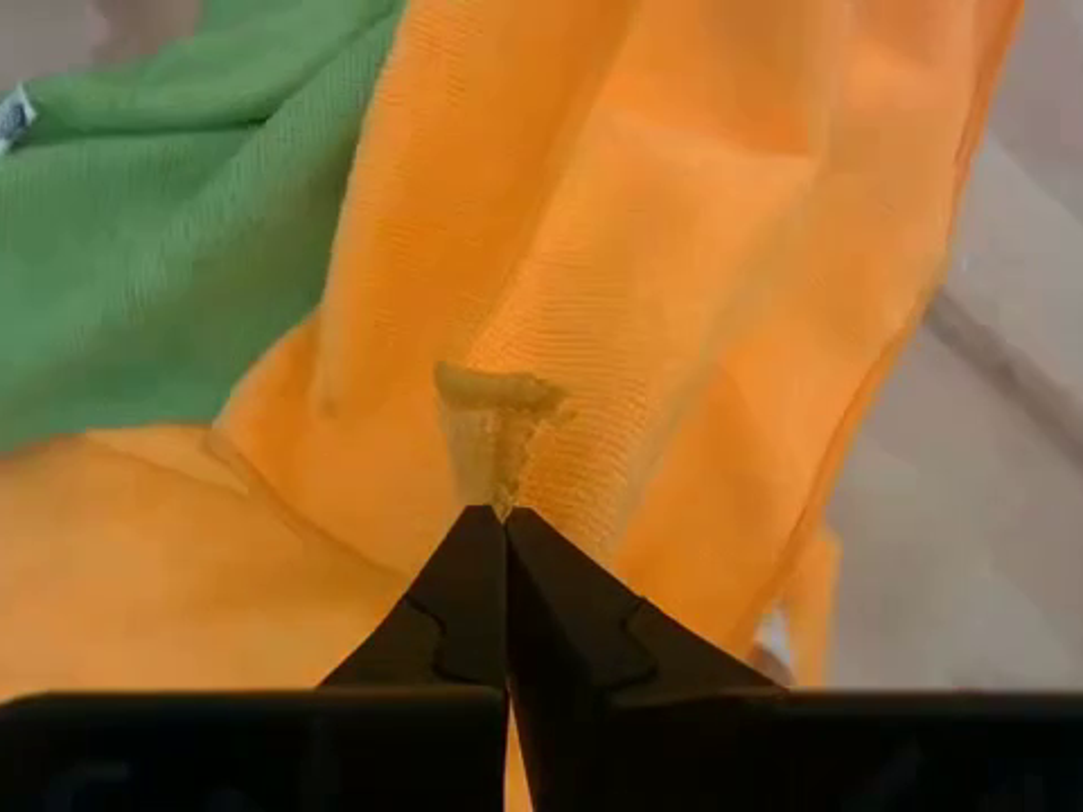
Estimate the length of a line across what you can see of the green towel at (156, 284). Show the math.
Physical size ≈ 12.4 cm
Opposite edges: (156, 55), (156, 420)
Size in pixels = 420 - 55 = 365 px
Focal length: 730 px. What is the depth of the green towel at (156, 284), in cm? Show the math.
Distance from the camera = focal length · physical size / size in pixels = 730 · 12.4 / 365 = 24.8 cm
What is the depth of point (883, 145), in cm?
21.1
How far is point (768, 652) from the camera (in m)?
0.193
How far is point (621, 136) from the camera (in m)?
0.171
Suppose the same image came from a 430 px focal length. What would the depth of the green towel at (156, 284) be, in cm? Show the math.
Distance from the camera = focal length · physical size / size in pixels = 430 · 12.4 / 365 = 14.6 cm
